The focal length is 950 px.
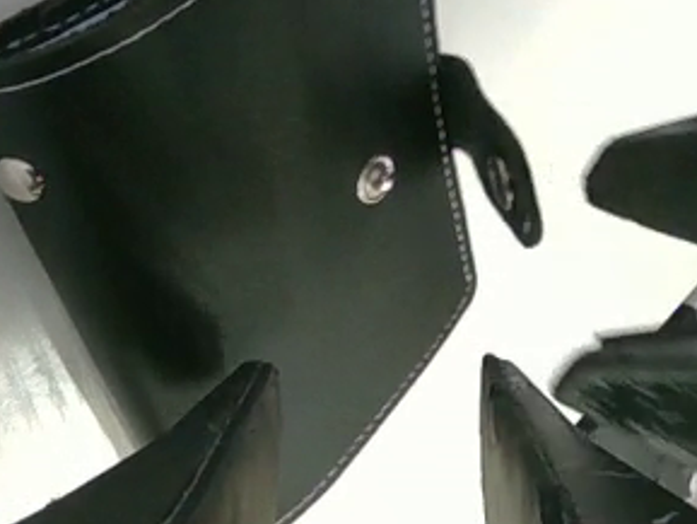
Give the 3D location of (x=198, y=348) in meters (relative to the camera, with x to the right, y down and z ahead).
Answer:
(-0.023, 0.014, 0.148)

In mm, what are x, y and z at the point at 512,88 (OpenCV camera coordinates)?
(38, -40, 219)

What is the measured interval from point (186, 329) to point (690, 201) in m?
0.081

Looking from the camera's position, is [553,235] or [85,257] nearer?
[85,257]

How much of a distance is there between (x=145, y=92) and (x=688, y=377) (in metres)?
0.078

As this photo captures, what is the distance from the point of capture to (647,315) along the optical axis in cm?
34.1

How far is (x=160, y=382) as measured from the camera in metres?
0.146

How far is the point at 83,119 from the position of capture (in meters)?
0.118

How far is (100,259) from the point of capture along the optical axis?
12.9 cm

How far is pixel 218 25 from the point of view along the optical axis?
128 millimetres

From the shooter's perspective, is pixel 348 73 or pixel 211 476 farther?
pixel 348 73

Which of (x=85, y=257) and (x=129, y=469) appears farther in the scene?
(x=85, y=257)

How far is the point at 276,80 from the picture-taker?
13.9 cm

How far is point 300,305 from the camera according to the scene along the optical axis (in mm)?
161

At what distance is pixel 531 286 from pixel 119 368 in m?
0.147

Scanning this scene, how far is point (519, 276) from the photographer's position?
254 millimetres

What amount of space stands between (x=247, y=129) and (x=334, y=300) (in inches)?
1.62

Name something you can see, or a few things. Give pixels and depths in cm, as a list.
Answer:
- short strap (500,165): 16.3 cm
